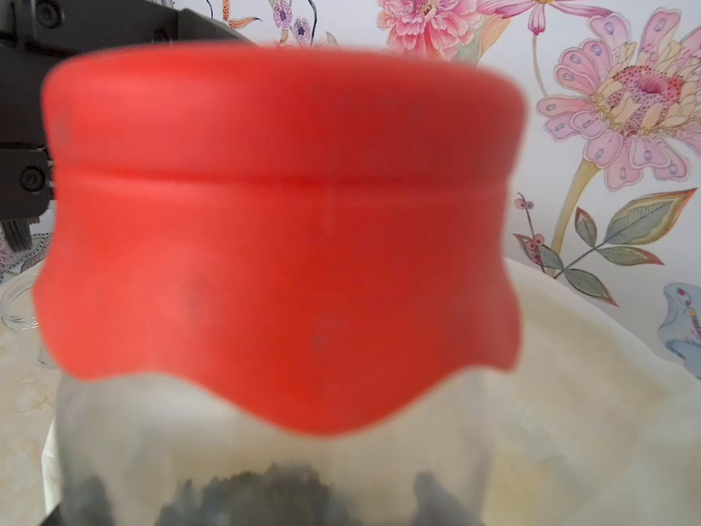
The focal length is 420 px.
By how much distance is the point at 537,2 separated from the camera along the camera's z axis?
0.451m

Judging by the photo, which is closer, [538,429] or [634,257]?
[538,429]

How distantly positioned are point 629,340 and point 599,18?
32.2 centimetres

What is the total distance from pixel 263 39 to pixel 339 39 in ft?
0.487

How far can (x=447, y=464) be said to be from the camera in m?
0.235

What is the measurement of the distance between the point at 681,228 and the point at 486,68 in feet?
0.778

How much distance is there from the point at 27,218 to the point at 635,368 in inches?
10.14

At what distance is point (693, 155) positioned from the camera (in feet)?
1.487

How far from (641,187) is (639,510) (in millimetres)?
355

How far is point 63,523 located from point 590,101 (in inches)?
20.63

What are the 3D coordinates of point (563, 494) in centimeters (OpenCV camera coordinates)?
(11.1, 11.8, 26.1)

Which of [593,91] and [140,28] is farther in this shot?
[593,91]

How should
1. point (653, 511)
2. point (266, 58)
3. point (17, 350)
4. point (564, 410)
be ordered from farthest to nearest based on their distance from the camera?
point (17, 350) > point (564, 410) > point (653, 511) > point (266, 58)

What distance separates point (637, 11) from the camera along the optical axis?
42.0cm

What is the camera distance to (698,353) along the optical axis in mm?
542

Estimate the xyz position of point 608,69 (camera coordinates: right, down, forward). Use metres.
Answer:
(0.227, -0.165, 0.450)

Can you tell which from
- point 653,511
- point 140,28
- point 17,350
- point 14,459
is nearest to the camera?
point 140,28

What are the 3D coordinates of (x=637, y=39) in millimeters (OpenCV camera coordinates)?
(238, -180, 429)

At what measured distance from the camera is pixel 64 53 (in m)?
0.110

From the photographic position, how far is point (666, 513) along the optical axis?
0.205m

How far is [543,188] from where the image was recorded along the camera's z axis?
0.538 meters

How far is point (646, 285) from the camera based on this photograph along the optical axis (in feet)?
1.748

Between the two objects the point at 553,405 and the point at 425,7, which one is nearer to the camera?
the point at 553,405
